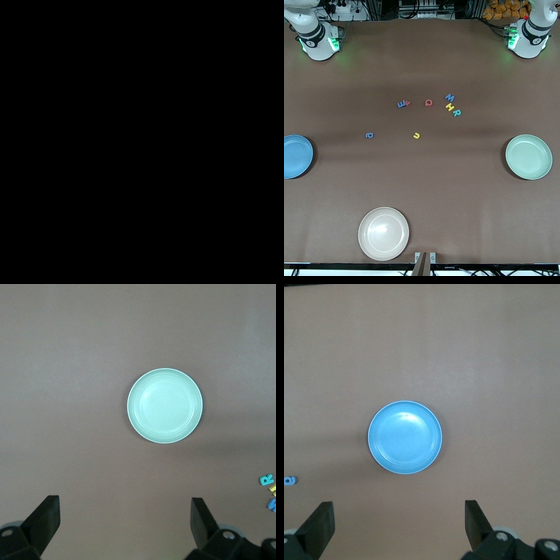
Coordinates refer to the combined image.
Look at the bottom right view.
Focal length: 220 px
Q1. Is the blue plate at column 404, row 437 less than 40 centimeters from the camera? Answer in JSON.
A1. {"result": false}

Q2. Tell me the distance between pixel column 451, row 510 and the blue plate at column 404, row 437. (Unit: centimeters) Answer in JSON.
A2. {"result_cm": 24.7}

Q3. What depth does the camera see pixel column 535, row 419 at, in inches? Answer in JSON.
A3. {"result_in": 24.5}

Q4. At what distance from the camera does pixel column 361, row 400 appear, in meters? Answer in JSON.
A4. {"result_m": 0.603}

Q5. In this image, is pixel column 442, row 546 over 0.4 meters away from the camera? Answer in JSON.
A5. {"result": true}

